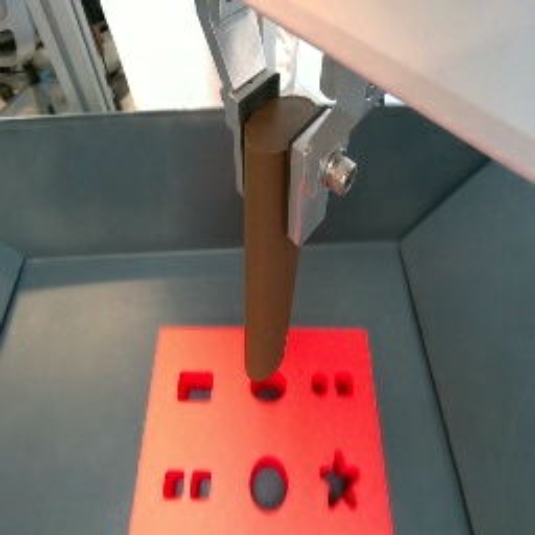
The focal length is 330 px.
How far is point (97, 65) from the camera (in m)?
0.415
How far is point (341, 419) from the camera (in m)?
0.320
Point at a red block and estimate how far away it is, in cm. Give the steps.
Location: (210, 429)
Edges: (145, 431), (379, 431)
Size in pixels = 379 - 145 = 234 px
Actual size ≈ 22.7 cm
Depth = focal length * actual size / size in pixels = 330 * 22.7 / 234 = 32.0 cm
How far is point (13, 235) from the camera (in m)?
0.429
